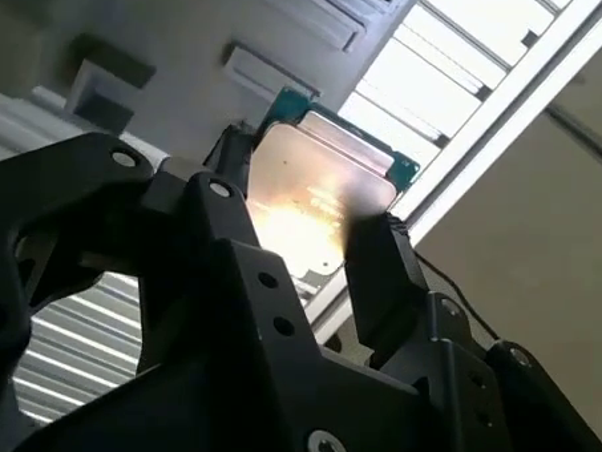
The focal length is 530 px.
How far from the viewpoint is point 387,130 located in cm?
34.5

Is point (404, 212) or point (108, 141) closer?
point (108, 141)

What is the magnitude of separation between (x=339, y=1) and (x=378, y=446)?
0.877 ft

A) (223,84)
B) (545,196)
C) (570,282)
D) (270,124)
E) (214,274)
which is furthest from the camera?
(570,282)

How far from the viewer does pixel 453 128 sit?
1.131 feet

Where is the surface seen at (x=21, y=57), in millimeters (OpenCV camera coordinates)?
(-93, -56, 172)

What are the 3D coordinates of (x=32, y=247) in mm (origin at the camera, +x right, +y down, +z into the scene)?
(-43, 4, 84)

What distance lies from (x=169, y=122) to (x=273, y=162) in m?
0.22

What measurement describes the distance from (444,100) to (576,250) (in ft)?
4.12

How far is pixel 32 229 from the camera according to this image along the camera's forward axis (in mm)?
80

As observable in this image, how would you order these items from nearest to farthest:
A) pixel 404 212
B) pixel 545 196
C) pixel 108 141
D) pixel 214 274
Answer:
pixel 214 274, pixel 108 141, pixel 404 212, pixel 545 196

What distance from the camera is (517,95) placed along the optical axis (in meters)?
0.34

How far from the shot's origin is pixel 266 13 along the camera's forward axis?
11.62 inches

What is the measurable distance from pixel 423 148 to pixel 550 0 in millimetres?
113

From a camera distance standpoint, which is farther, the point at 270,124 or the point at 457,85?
the point at 457,85

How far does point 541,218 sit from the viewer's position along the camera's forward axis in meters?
1.34

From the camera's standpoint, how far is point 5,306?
64 millimetres

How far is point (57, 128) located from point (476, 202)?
3.732ft

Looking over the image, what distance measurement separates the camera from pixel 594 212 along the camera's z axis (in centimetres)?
133.3

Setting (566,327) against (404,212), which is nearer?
(404,212)

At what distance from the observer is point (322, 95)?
1.052 feet

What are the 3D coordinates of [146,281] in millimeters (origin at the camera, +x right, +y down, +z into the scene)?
(-30, 11, 102)

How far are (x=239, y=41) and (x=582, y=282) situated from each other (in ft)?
4.55
